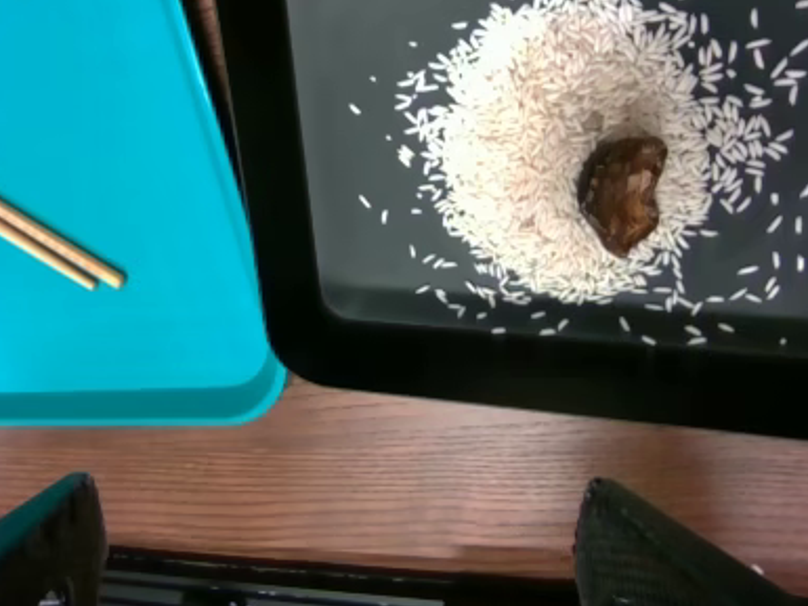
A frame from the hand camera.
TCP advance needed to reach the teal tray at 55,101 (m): 0.254
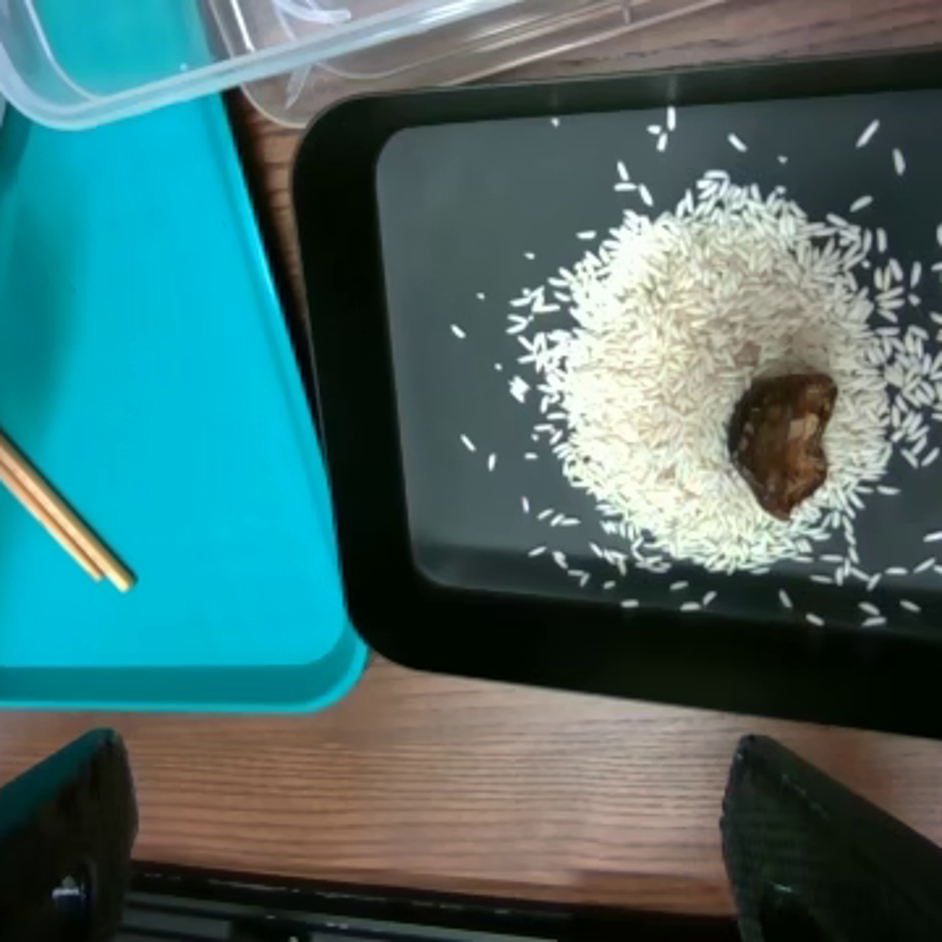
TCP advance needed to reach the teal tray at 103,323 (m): 0.253
